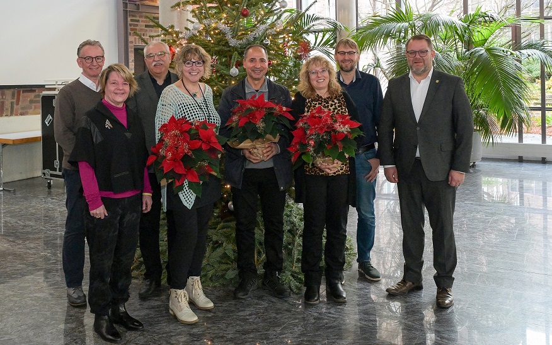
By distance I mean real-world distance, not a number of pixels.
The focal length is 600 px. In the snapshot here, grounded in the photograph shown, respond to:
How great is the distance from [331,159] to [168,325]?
1461 mm

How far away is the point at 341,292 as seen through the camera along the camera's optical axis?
4.08 meters

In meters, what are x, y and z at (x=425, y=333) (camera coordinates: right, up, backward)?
(0.87, -0.94, -3.50)

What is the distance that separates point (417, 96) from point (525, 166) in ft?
22.1

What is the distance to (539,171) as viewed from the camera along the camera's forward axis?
9.23 metres

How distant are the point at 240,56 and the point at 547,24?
24.9 ft

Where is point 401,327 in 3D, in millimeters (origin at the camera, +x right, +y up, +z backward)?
(758, -935, -3602)

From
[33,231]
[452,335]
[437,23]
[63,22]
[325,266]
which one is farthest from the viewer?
[63,22]

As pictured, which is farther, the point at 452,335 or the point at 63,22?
the point at 63,22

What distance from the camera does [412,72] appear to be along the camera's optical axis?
157 inches

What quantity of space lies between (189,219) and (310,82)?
1.21 metres

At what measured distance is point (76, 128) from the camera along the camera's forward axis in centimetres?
393

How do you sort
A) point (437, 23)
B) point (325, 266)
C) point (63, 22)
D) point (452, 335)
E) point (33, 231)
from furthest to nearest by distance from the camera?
point (63, 22) → point (437, 23) → point (33, 231) → point (325, 266) → point (452, 335)

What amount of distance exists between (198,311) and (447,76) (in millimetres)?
2246

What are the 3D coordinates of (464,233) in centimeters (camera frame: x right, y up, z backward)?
(182, -59, -575)

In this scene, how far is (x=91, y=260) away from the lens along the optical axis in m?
3.45

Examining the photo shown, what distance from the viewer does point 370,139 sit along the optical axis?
4367 millimetres

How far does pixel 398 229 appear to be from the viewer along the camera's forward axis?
6105 mm

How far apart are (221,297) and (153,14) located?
1013 centimetres

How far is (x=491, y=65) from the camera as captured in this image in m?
8.62

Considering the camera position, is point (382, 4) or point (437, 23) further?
point (382, 4)

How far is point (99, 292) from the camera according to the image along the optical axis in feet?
11.4
